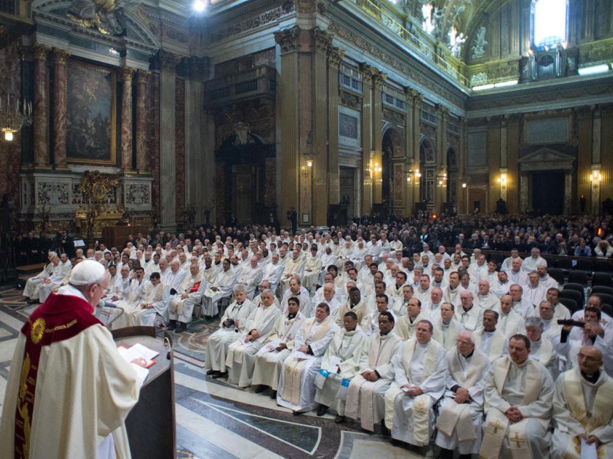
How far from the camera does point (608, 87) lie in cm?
2805

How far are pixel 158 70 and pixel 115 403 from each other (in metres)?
18.4

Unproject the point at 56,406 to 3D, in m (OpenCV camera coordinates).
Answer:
(-1.27, 0.90, 2.17)

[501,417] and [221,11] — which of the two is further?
[221,11]

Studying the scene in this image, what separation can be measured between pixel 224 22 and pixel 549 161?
23909mm

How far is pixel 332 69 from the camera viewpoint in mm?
17531

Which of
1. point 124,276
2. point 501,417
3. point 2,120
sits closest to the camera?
point 501,417

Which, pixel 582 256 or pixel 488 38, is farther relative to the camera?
pixel 488 38

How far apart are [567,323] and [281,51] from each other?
611 inches

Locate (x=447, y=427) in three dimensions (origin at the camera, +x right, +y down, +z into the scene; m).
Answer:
(1.26, 1.77, 3.83)

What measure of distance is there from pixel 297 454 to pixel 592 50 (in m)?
34.0

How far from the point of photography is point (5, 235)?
12.0m

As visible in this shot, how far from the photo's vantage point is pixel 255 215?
19.3m

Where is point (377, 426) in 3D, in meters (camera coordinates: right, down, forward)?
(0.76, 2.11, 4.56)

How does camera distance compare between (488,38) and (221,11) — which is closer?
(221,11)

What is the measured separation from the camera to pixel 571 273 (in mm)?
9188

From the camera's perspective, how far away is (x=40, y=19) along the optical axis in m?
14.2

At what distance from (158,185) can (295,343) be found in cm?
1465

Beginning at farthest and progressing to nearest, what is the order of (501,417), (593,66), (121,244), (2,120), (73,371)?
(593,66)
(121,244)
(2,120)
(501,417)
(73,371)

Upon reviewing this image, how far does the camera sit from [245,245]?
610 inches

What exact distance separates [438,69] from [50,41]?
21.1 m

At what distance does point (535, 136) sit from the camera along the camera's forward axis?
31.2 metres

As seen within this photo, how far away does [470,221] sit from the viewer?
2108 centimetres
